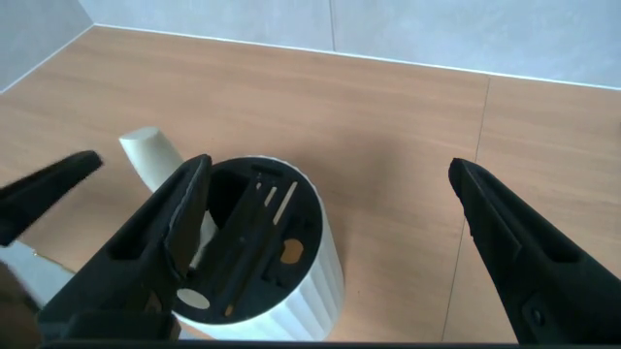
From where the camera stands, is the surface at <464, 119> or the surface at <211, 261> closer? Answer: the surface at <211, 261>
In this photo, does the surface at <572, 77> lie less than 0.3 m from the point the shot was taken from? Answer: no
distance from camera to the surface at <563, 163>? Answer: 0.501 m
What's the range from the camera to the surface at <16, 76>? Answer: 0.834 m
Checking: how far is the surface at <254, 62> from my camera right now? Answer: 0.778 m
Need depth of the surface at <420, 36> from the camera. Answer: 0.599 m
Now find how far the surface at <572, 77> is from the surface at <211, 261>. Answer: 0.663 m
